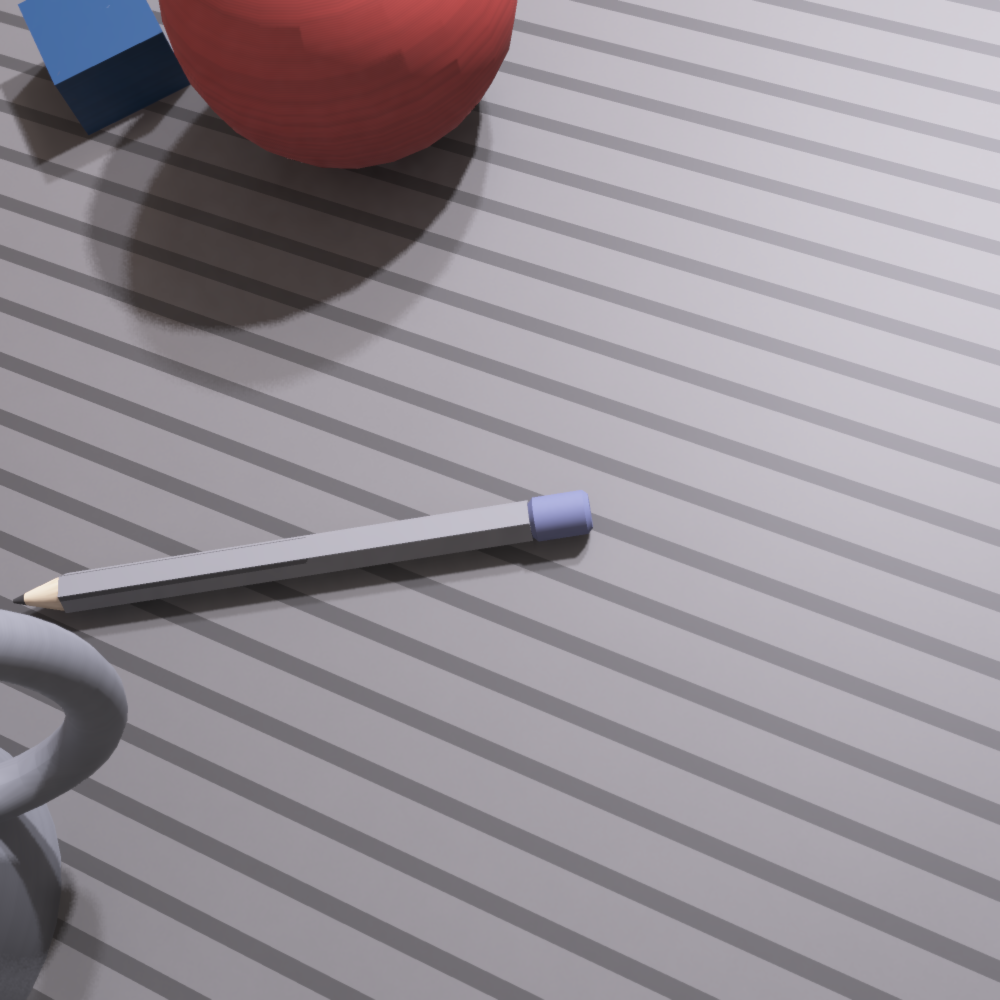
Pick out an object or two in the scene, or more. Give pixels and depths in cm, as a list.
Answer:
- pencil (317, 553): 25.7 cm

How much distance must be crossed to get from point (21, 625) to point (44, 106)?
0.624ft

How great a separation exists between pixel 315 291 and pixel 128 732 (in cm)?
10.4

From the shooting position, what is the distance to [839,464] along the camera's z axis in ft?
0.84

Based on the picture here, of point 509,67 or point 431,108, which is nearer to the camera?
point 431,108

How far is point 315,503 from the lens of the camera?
270 millimetres

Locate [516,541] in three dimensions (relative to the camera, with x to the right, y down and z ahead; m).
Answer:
(0.003, 0.008, 0.255)

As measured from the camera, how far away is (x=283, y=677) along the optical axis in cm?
25.6

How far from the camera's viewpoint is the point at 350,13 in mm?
246

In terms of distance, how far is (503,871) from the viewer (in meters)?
0.23

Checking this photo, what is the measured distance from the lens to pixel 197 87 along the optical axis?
0.27 m

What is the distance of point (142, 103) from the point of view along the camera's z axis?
0.32m

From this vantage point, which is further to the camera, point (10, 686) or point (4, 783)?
point (10, 686)

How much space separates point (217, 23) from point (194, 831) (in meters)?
0.15

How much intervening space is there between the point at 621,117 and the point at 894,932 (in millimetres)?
183

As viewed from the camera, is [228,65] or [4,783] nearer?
[4,783]

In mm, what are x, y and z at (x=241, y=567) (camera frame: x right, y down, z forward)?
(-51, 13, 258)

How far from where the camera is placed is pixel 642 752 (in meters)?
0.24
